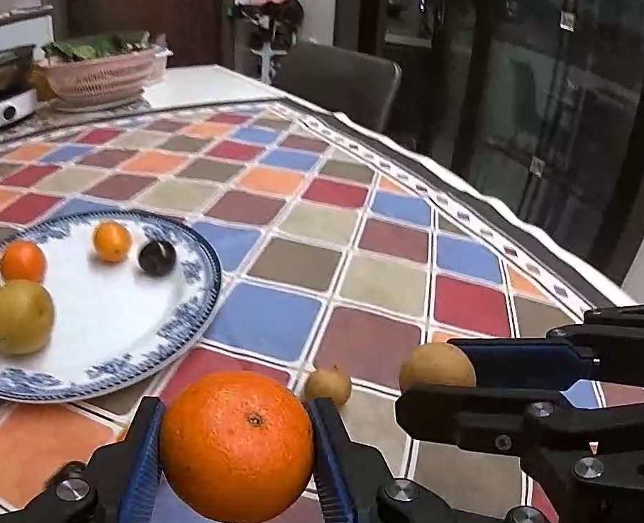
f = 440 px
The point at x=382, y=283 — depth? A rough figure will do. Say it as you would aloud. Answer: thirty-five centimetres
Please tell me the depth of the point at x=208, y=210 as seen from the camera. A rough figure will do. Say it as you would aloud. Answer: forty-two centimetres
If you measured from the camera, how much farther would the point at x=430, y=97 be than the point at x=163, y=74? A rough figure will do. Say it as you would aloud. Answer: seventy-one centimetres
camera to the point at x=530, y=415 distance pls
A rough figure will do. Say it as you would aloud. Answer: ten centimetres
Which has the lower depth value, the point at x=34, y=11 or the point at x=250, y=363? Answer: the point at x=250, y=363
